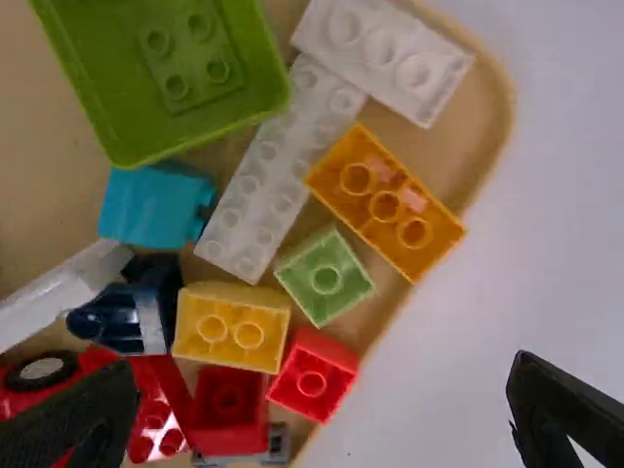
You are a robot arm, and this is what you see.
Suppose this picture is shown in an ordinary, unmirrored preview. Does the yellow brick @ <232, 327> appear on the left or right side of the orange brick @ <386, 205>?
left
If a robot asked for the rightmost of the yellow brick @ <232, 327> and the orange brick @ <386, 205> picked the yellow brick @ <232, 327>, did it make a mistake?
yes
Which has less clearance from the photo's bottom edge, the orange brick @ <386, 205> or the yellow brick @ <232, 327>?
the yellow brick
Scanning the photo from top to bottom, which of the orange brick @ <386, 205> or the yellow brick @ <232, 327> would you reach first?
the orange brick
